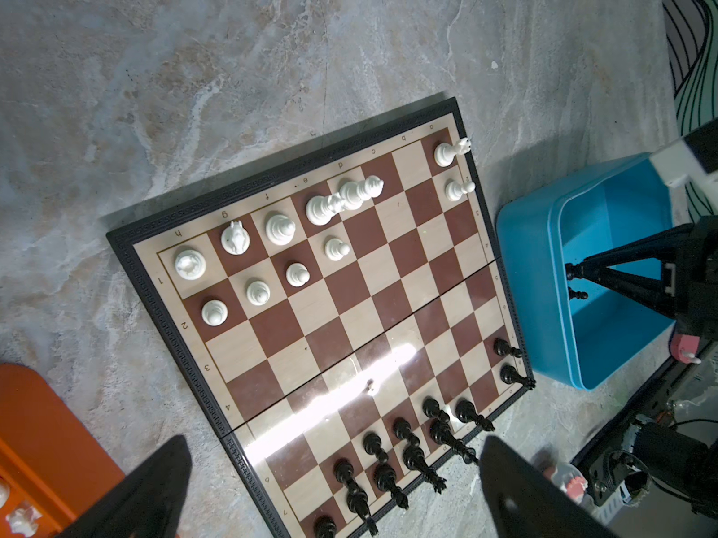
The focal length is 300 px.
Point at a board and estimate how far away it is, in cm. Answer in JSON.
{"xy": [312, 368], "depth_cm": 23.4}
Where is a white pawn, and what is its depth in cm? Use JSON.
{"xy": [446, 152], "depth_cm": 25.5}
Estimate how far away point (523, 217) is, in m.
0.28
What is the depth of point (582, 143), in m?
0.35
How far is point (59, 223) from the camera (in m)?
0.18
